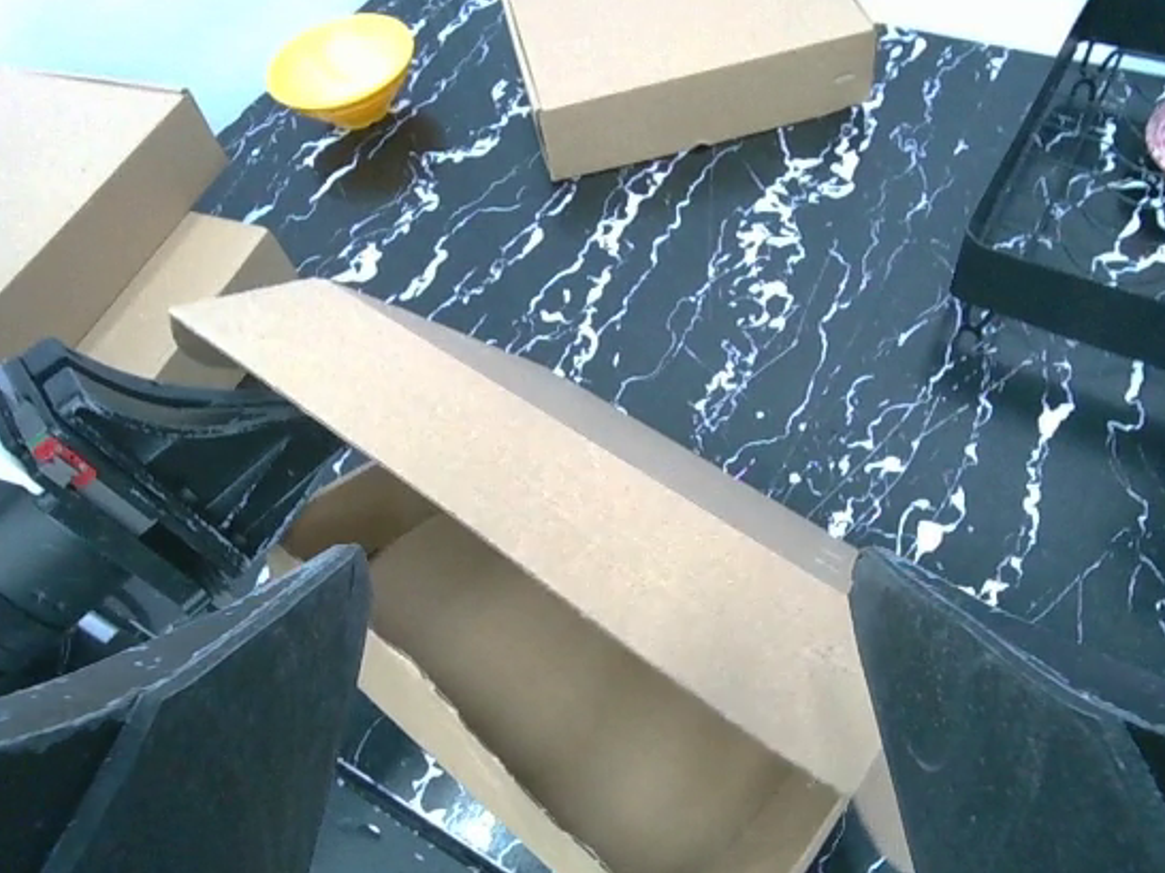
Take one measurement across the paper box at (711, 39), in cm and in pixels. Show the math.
Physical span ≈ 25.6 cm
Opposite edges: (526, 84), (858, 4)
Span in pixels = √((858 - 526)² + (84 - 4)²) = 342 px
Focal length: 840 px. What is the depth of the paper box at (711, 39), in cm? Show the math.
Depth = focal length · physical span / span in pixels = 840 · 25.6 / 342 = 62.9 cm
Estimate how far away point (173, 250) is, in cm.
57.0
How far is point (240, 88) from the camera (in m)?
0.783
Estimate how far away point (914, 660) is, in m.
0.117
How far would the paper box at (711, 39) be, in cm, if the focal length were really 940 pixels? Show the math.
Depth = focal length · physical span / span in pixels = 940 · 25.6 / 342 = 70.4 cm
